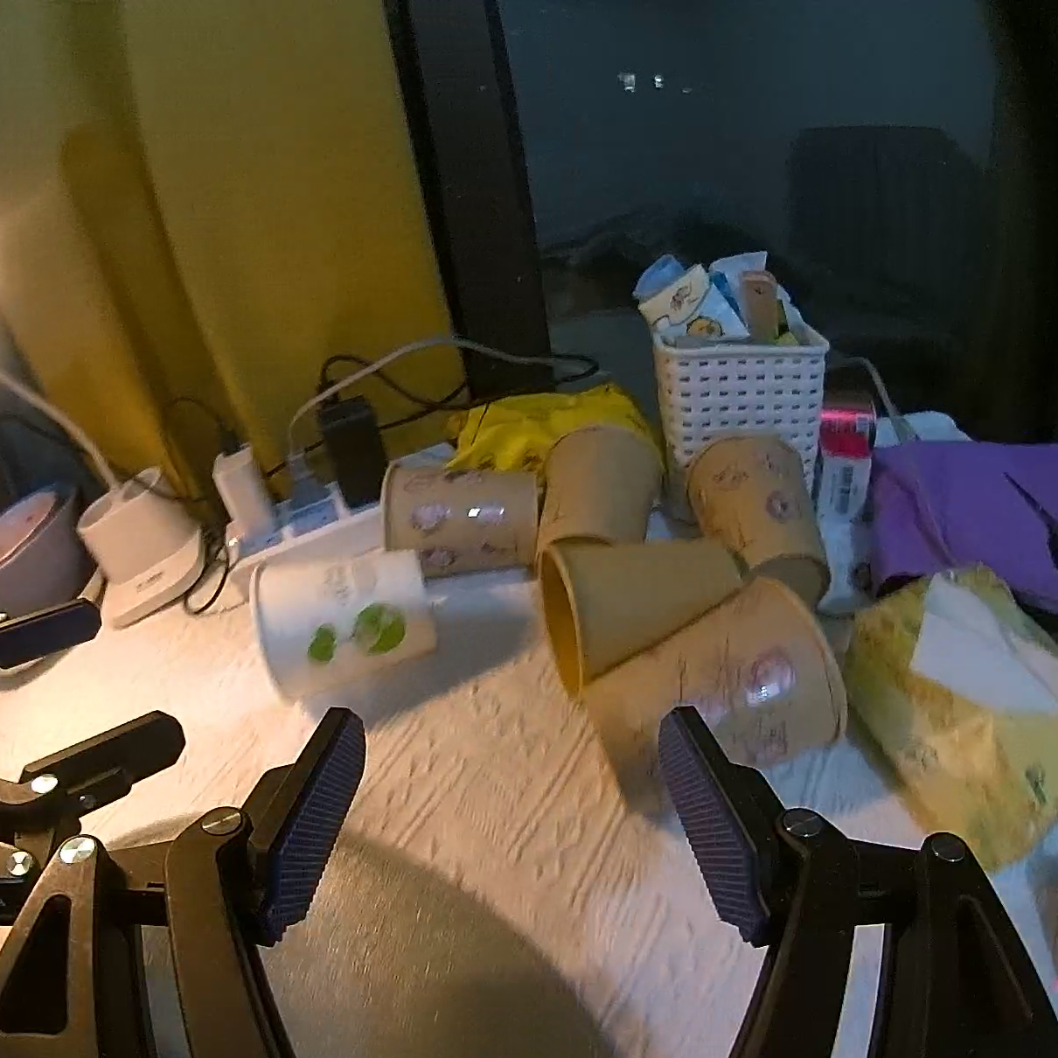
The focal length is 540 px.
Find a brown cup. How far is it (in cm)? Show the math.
Position in the image: (462, 518)
Edges: (455, 573), (461, 471)
Span in pixels = √((461 − 455)² + (573 − 471)²) = 102 px
True span ≈ 5.7 cm
Depth = focal length × true span ÷ span in pixels = 540 × 5.7 ÷ 102 = 30.2 cm
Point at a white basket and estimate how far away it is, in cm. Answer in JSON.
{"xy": [725, 388], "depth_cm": 26.9}
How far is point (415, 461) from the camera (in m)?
0.41
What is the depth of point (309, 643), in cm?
23.3
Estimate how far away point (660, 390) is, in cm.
29.4
